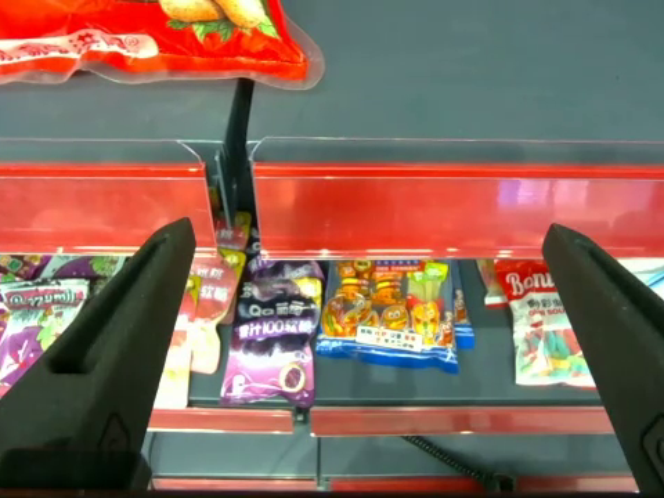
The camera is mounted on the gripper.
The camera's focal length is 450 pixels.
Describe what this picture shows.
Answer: A gripper's two dark fingers reach toward store-style shelves with red front rails, holding colorful packaged snacks and candy bags.
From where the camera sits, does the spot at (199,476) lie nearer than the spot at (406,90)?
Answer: nope
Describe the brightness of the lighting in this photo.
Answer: Bright
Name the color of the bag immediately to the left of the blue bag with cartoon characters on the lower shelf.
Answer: Purple
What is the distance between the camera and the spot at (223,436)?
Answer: 84.7 centimetres
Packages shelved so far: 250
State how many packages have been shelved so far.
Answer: 250 packages
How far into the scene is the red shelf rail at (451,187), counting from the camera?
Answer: 17.0 centimetres
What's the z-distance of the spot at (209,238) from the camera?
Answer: 18.4 centimetres
